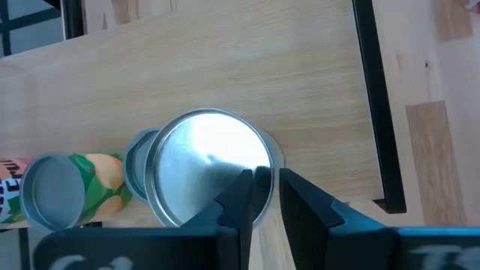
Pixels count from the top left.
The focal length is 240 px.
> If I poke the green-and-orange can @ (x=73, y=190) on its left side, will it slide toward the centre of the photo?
yes
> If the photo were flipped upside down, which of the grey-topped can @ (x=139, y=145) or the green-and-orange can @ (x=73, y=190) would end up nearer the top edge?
the green-and-orange can
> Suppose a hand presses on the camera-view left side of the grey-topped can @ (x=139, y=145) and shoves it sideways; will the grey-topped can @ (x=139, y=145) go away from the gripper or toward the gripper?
toward the gripper
